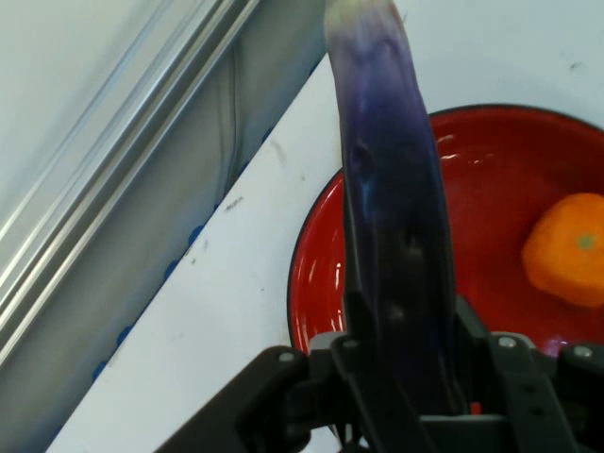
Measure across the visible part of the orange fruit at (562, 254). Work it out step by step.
Real size ≈ 6.0 cm
Edge pixels: (562, 199), (562, 299)
Apparent size = 299 − 199 = 100 px
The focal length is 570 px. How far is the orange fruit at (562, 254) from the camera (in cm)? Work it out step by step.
Depth = focal length × real size ÷ apparent size = 570 × 6.0 ÷ 100 = 34.2 cm
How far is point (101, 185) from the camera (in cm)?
51.8
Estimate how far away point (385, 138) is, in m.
0.16
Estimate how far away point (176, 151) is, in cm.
67.4
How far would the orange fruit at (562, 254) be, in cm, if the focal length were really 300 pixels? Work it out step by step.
Depth = focal length × real size ÷ apparent size = 300 × 6.0 ÷ 100 = 18.0 cm
